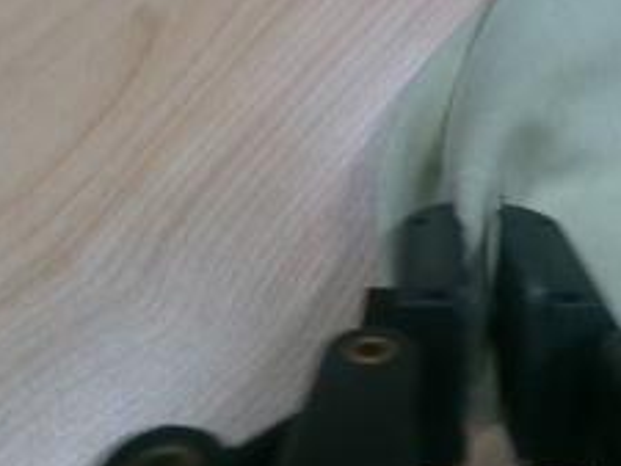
The surface at [37, 147] sits deeper in the scene than the surface at [503, 376], by 5.9 cm.
The camera sees the surface at [313, 271] at a depth of 12.3 cm.
When the surface at [536, 100] and the surface at [89, 86] are compared by camera distance, the farther is the surface at [89, 86].
The surface at [89, 86] and the surface at [293, 241] sit about 6.1 cm from each other.
The surface at [327, 395] has a depth from the camera of 6.6 cm.
From where the picture was taken, the surface at [293, 241] is about 12.6 cm away.
From the surface at [37, 147] to the surface at [313, 271] it is 6.8 cm.
Taking depth into account, the surface at [327, 395] and the surface at [536, 100] are 7.1 cm apart.
